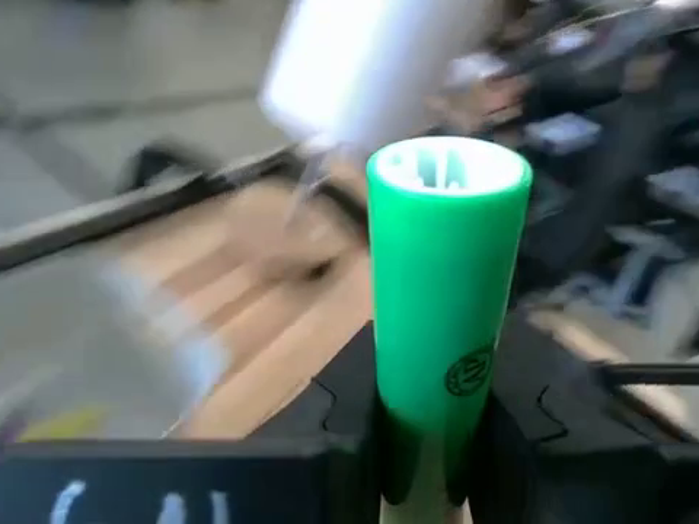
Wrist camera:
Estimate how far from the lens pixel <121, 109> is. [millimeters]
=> Looks like 2190 mm.
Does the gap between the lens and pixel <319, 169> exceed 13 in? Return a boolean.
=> true
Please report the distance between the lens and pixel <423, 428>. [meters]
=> Roughly 0.070 m from the viewpoint.
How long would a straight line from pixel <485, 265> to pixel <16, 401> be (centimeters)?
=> Looks like 36.7 cm.
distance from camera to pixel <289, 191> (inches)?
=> Pixel <289, 191> sits about 23.8 in away.
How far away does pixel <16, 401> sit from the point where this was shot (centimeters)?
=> 32.2 cm from the camera.
